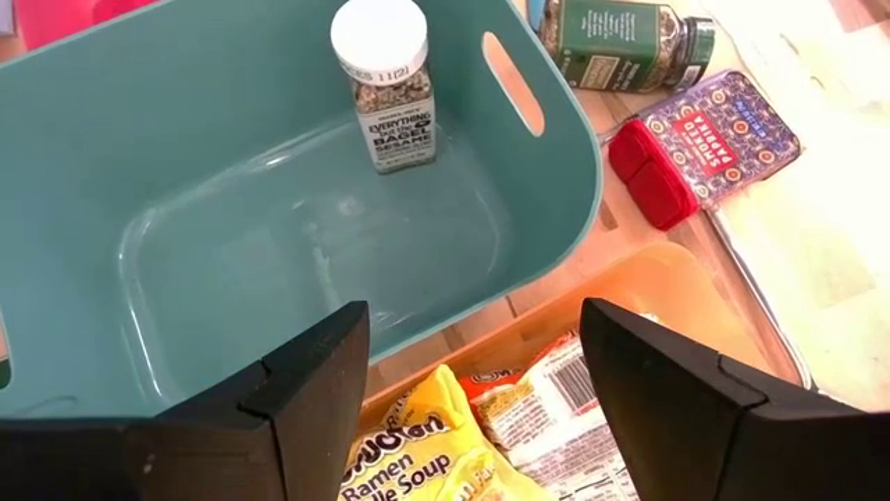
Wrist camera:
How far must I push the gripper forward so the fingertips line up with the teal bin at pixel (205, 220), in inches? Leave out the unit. 7.4
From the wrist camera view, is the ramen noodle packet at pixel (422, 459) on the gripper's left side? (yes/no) yes
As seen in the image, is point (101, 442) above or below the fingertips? below
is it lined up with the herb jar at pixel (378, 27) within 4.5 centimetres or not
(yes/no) no
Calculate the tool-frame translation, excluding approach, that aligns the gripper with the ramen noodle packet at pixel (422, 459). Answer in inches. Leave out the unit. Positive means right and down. (-0.8, 4.6)
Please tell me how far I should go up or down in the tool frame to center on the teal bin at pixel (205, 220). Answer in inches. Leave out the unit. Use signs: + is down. 1.3
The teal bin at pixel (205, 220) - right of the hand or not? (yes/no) no
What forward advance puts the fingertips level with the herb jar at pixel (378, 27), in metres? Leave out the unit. 0.135
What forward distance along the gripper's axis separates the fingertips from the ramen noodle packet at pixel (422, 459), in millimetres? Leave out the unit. 73
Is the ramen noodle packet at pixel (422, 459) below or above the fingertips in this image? below
